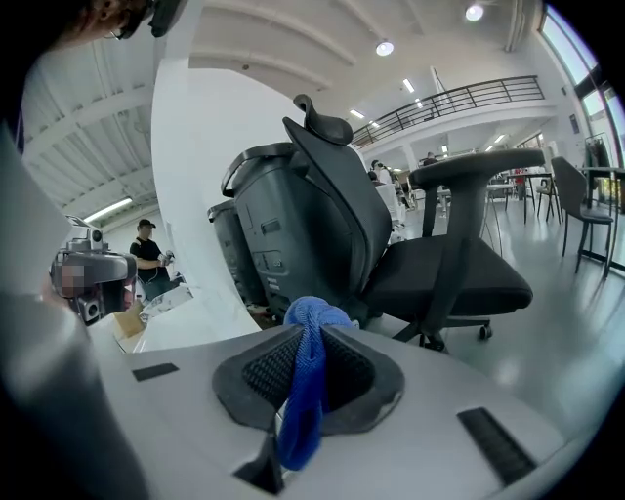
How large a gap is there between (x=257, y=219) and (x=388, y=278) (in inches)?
22.80

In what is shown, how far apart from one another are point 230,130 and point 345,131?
1660 mm

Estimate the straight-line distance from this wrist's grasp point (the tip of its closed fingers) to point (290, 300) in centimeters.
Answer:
62.8

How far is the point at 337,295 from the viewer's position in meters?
0.648

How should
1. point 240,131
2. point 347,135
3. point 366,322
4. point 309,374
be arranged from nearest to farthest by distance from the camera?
1. point 309,374
2. point 347,135
3. point 366,322
4. point 240,131

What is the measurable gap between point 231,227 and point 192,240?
0.446 meters

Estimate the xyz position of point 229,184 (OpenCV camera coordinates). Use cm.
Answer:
(-46.1, -37.1, 70.1)

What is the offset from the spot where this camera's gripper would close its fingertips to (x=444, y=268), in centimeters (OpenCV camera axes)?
(24.5, -2.4, 10.9)

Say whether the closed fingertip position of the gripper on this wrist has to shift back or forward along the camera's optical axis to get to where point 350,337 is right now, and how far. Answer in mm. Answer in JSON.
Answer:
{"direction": "back", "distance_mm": 25}

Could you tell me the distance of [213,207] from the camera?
1.024 metres

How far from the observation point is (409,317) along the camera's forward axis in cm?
58.6

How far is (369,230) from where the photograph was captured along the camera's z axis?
0.378 m

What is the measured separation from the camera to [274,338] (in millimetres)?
79

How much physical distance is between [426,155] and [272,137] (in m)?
5.089

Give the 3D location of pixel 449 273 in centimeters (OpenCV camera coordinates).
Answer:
(24.4, 3.9, 20.8)

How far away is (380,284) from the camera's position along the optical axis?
398mm

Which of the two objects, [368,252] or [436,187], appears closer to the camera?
[368,252]

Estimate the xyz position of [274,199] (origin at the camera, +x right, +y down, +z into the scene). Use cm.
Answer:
(-14.9, -20.2, 54.3)

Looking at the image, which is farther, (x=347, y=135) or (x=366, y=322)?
(x=366, y=322)

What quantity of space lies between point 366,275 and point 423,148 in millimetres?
5813

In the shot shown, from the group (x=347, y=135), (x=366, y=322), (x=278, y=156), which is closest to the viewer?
(x=278, y=156)

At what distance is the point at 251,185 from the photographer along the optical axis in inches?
23.20

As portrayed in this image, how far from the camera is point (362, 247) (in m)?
0.378

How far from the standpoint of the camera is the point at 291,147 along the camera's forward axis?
1.731 ft

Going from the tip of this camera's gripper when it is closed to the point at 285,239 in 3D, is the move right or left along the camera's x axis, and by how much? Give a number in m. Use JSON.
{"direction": "left", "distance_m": 0.104}

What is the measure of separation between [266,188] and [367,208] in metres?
0.392

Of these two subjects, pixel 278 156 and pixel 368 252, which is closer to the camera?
pixel 368 252
